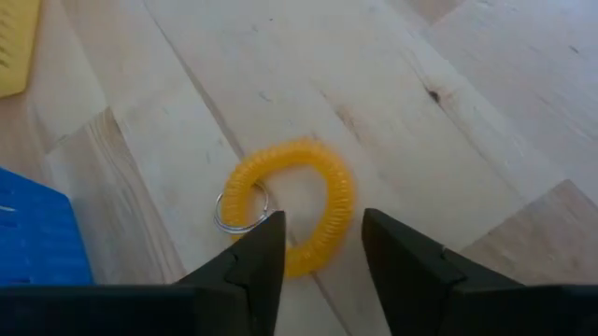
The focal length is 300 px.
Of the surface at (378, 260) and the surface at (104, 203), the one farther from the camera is the surface at (104, 203).
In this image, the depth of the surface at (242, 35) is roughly 13.6 centimeters.
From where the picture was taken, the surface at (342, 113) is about 11.7 centimeters away.
